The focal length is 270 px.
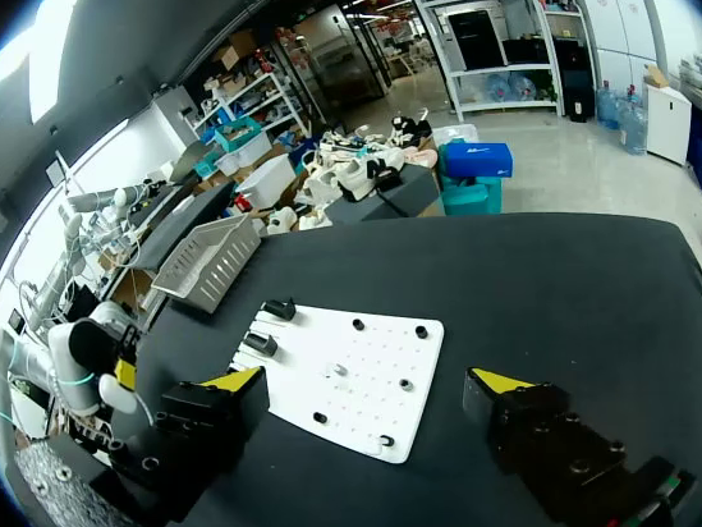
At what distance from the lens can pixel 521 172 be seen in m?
1.55

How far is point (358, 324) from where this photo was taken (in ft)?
1.06

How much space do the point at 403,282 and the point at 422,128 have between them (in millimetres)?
1120

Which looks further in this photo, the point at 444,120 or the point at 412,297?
the point at 444,120

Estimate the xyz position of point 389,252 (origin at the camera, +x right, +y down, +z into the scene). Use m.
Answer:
(0.058, -0.017, 0.405)

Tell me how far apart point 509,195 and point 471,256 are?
4.815 ft

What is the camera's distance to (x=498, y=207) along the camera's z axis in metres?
1.18

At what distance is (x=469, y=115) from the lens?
2.54 m

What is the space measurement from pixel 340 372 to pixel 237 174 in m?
2.90

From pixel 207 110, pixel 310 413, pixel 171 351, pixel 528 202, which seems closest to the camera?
pixel 310 413

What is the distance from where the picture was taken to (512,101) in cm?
212.9

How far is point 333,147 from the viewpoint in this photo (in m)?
1.18

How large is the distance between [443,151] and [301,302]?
1139 millimetres

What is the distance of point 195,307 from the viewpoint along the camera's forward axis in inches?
21.94

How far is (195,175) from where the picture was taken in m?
3.49

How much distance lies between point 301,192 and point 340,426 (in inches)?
47.60

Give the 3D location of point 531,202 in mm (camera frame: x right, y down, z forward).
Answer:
(1076, -379, 1332)

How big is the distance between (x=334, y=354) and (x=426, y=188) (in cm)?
65.8

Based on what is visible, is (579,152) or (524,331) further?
(579,152)

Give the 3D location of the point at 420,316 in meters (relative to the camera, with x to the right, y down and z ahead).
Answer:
(0.081, 0.062, 0.305)

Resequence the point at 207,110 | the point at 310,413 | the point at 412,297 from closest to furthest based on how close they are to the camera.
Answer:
the point at 310,413 → the point at 412,297 → the point at 207,110

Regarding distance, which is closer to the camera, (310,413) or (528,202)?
(310,413)

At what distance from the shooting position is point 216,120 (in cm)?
405.1
